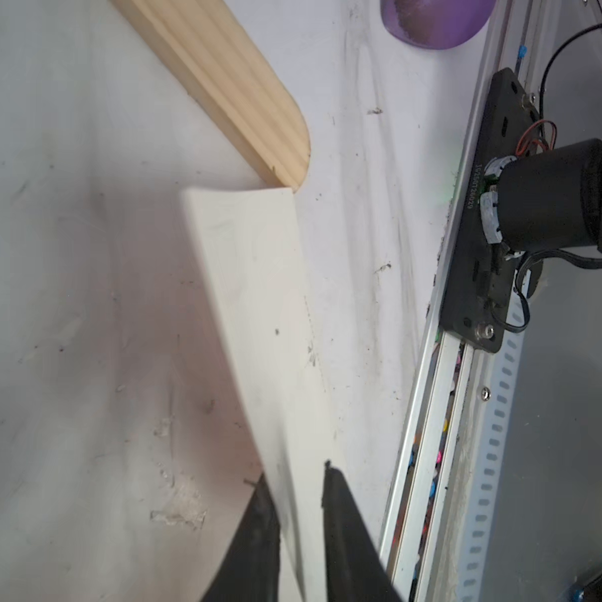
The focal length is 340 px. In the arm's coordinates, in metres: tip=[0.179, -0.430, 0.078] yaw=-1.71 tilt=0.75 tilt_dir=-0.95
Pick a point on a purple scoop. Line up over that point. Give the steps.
Purple scoop: pixel (430, 23)
Where the gripper would land: (230, 424)
Error right in the picture: about 0.121 m
Error up in the picture: about 0.206 m
Picture right, in the arm's axes = (cos(yaw), sin(yaw)) = (cos(-1.71), sin(-1.71)) = (-0.139, -0.990)
Picture up, in the arm's axes = (-sin(yaw), cos(yaw)) = (0.990, -0.139)
Move = error right * picture right + error up * picture up = 0.121 * (-0.139, -0.990) + 0.206 * (0.990, -0.139) = (0.187, -0.148) m
New position = tip + move = (0.179, -0.430) + (0.187, -0.148) = (0.366, -0.578) m
Distance to move = sqrt(0.187^2 + (-0.148)^2) = 0.238 m
Lined up before moving (within 0.02 m)? 0.238 >= 0.02, so no
